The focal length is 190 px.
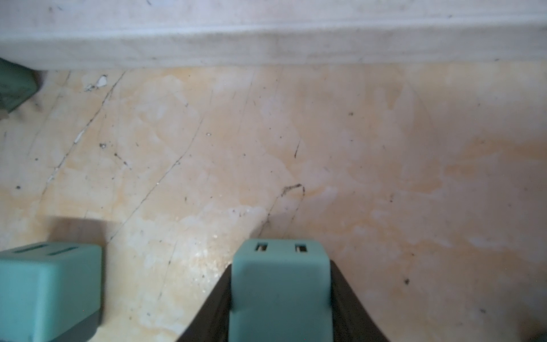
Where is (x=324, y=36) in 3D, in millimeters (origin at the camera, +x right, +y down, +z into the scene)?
(19, -50, 78)

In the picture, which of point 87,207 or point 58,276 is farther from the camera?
point 87,207

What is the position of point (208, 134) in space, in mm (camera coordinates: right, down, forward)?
(-38, -17, 106)

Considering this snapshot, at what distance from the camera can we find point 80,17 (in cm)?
8.2

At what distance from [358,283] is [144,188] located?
124mm

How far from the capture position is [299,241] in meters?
0.096

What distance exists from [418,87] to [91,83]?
0.183 meters

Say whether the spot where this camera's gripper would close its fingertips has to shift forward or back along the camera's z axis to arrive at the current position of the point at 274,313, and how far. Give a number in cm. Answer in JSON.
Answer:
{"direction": "back", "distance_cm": 2.2}

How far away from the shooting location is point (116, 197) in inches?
4.32

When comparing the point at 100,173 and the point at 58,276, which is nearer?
the point at 58,276

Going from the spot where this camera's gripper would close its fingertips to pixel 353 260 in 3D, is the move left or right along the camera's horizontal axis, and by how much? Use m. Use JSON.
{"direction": "right", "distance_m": 0.040}

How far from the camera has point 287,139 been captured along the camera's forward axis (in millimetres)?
102

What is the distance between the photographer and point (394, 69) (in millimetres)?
98

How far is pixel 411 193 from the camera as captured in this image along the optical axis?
0.095 meters

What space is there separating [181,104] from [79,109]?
0.064 m

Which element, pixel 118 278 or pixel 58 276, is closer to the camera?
pixel 58 276

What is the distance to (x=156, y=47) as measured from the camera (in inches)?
3.49

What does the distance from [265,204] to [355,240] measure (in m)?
0.049

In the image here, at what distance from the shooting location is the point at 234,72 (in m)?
0.106

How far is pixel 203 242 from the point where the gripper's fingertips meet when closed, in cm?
4.2

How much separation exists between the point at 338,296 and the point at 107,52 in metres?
0.145

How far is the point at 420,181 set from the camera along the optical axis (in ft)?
0.312

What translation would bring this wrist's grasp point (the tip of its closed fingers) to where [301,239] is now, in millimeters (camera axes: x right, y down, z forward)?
(14, -15, 5)

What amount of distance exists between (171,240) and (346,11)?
0.427 feet

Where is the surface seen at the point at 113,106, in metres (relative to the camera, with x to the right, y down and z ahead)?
(-0.096, -0.033, 0.112)
